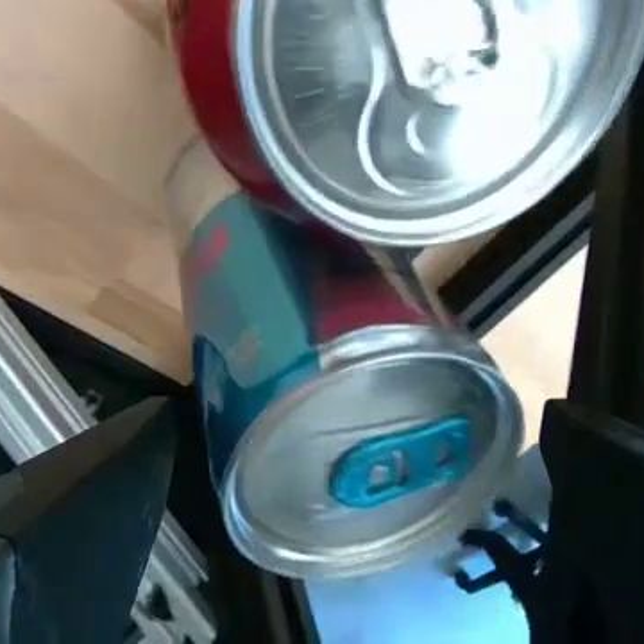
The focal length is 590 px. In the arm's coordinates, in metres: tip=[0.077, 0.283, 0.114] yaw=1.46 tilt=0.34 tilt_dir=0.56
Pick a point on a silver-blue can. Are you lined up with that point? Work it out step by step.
Silver-blue can: pixel (349, 430)
Going straight down, the gripper lands at: (357, 423)
Error right in the image ≈ -0.005 m
Error up in the image ≈ 0.009 m
Image right, in the arm's axes = (cos(yaw), sin(yaw)) = (cos(1.46), sin(1.46)) = (0.111, 0.994)
Image up, in the arm's axes = (-sin(yaw), cos(yaw)) = (-0.994, 0.111)
Move = error right · image right + error up · image up = -0.005 · (0.111, 0.994) + 0.009 · (-0.994, 0.111) = (-0.010, -0.004) m
Goal = tip + move = (0.077, 0.283) + (-0.010, -0.004) = (0.067, 0.279) m
Length of the move = √((-0.010)² + (-0.004)²) = 0.011 m
Lined up (within 0.02 m)? 0.011 < 0.02, so yes
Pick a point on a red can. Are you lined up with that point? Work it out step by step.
Red can: pixel (439, 90)
Going straight down, the gripper lands at: (357, 423)
Error right in the image ≈ 0.005 m
Error up in the image ≈ 0.061 m
Image right, in the arm's axes = (cos(yaw), sin(yaw)) = (cos(1.46), sin(1.46)) = (0.111, 0.994)
Image up, in the arm's axes = (-sin(yaw), cos(yaw)) = (-0.994, 0.111)
Move = error right · image right + error up · image up = 0.005 · (0.111, 0.994) + 0.061 · (-0.994, 0.111) = (-0.060, 0.012) m
Goal = tip + move = (0.077, 0.283) + (-0.060, 0.012) = (0.017, 0.295) m
Length of the move = √((-0.060)² + 0.012²) = 0.061 m
Lined up (within 0.02 m)? 0.061 ≥ 0.02, so no
